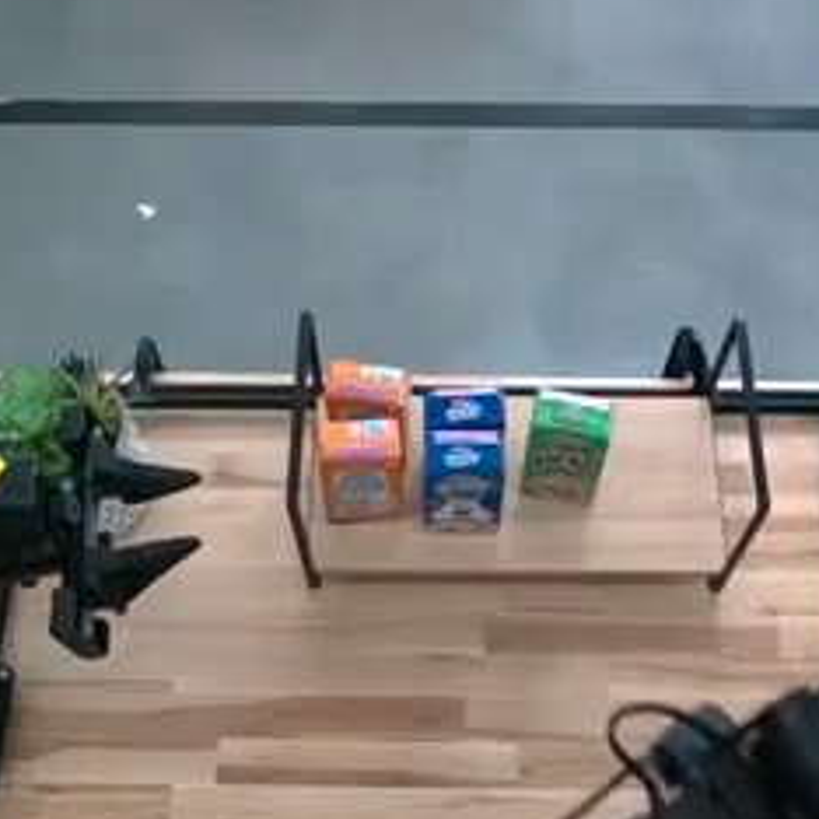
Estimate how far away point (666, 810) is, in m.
0.63
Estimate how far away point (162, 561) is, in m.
0.77
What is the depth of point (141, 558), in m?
0.76
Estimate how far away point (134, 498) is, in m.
0.82
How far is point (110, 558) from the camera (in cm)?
75.9
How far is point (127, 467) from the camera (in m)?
0.79
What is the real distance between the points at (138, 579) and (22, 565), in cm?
8.1
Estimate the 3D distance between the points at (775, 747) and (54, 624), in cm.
45.3
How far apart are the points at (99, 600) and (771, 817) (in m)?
0.45
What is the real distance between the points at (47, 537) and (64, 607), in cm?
5.9
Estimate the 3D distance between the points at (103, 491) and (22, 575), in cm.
8.3
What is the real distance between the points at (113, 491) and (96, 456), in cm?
3.5
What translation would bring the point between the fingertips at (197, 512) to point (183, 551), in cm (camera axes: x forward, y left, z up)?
-1.3, 0.7, -2.7
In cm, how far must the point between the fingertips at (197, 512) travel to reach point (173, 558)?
3.7
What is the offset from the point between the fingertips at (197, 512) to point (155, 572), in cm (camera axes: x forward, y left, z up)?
-0.4, 2.8, -4.2
